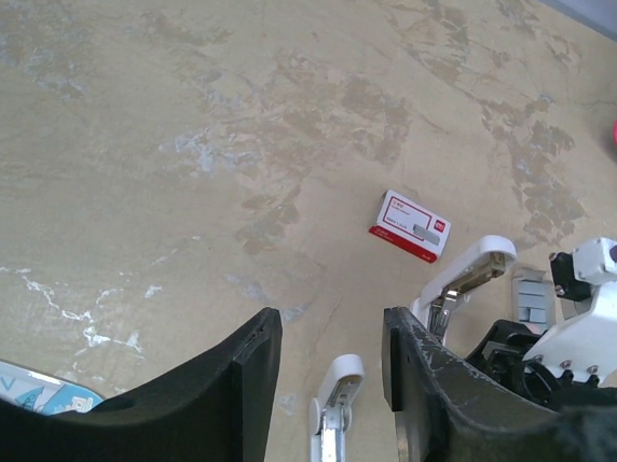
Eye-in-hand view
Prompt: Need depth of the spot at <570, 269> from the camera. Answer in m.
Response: 0.221 m.

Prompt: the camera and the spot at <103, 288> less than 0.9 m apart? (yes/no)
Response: Yes.

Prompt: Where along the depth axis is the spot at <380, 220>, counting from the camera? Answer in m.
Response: 0.403 m.

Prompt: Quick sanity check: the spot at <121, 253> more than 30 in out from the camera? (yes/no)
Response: No.

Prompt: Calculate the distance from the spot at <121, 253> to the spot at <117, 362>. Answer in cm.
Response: 7.9 cm.

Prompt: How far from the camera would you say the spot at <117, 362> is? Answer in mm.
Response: 341 mm.

